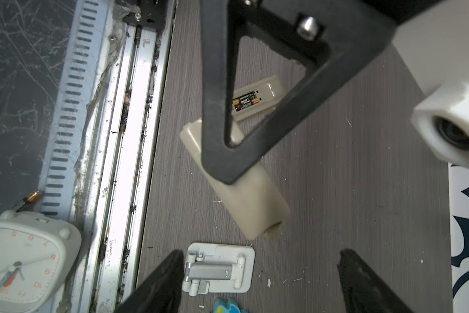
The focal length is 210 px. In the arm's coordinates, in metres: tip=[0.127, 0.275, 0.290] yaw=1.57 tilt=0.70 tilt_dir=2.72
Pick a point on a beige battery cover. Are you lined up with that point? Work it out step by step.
Beige battery cover: at (253, 202)
Spot straight below the gripper: (205, 197)
Error right in the image ~ -0.004 m
Error up in the image ~ 0.023 m (measured in the arm's xy plane; from this camera angle, the point appears below the landing spot)
Image right, in the arm's axes = (cos(yaw), sin(yaw)) = (cos(1.57), sin(1.57)) = (0.001, 1.000)
Image up, in the arm's axes = (-sin(yaw), cos(yaw)) = (-1.000, 0.001)
Move = error right * image right + error up * image up = -0.004 * (0.001, 1.000) + 0.023 * (-1.000, 0.001) = (-0.023, -0.004) m
Target = tip + move = (0.127, 0.275) + (-0.023, -0.004) = (0.104, 0.271) m
Distance to move = sqrt((-0.023)**2 + (-0.004)**2) = 0.023 m
Lined up (within 0.02 m)? 0.023 >= 0.02, so no
